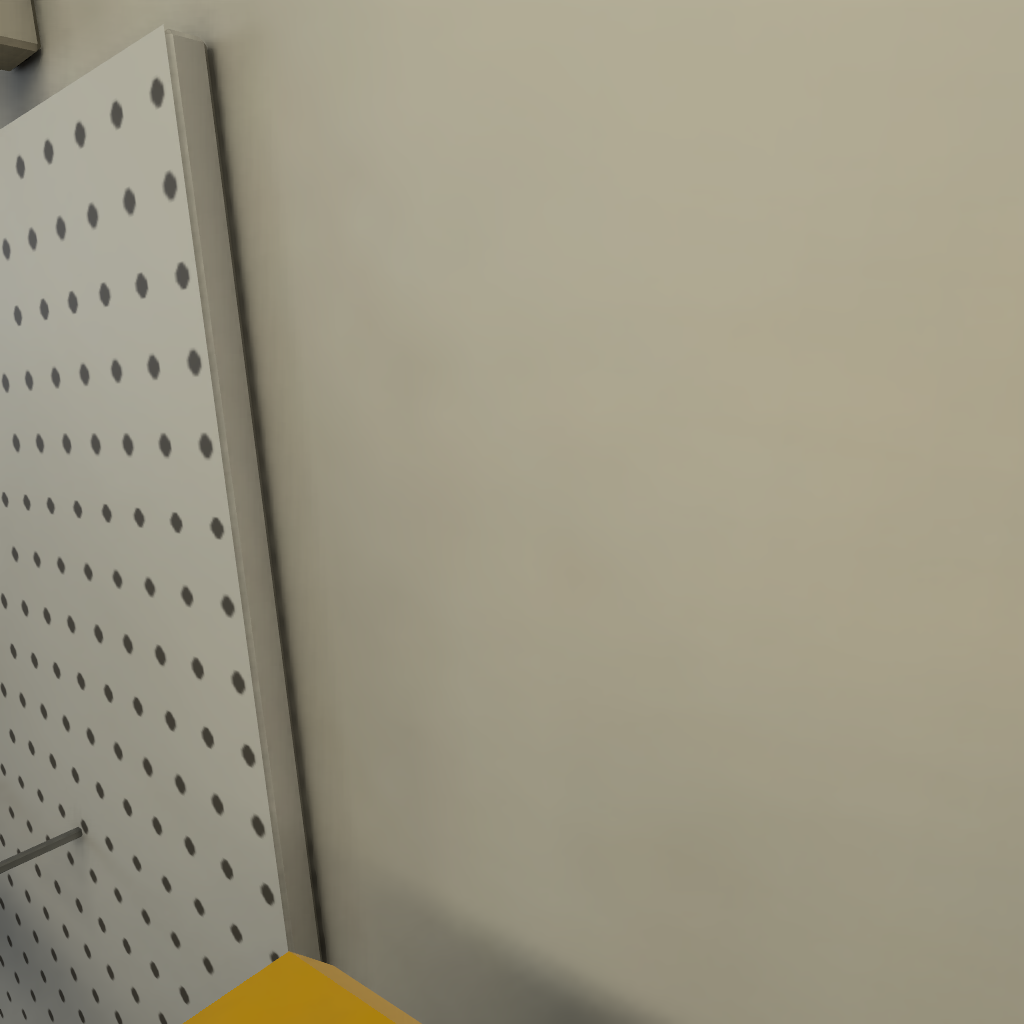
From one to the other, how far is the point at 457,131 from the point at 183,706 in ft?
1.062

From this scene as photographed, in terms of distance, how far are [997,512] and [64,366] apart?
457 mm

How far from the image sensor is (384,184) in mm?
309

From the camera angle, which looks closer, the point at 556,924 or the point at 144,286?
the point at 556,924

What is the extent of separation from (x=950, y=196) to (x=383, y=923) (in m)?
0.377

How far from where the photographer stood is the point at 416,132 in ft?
0.964

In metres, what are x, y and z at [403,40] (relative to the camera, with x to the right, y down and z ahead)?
(-0.038, -0.164, 0.290)

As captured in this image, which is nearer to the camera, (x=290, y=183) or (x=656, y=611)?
(x=656, y=611)

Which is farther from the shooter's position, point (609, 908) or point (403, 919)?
point (403, 919)

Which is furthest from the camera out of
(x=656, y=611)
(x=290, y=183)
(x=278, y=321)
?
(x=278, y=321)

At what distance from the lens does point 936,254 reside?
196 millimetres

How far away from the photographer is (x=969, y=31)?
0.604 ft

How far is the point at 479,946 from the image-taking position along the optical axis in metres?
0.354

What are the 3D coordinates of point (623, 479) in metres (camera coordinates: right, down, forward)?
(0.035, -0.010, 0.264)

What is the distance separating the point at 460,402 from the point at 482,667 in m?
0.102

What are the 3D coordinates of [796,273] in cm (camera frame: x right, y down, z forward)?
(7.5, -6.2, 21.8)

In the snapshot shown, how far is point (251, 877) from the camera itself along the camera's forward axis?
0.429 m

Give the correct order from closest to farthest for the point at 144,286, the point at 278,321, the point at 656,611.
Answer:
the point at 656,611
the point at 278,321
the point at 144,286

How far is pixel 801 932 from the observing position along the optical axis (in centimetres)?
25.3

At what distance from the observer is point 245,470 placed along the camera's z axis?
38.3cm

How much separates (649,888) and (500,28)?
0.949 ft

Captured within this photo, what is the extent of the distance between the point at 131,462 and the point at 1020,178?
399 millimetres

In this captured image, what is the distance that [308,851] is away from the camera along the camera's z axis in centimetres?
42.7
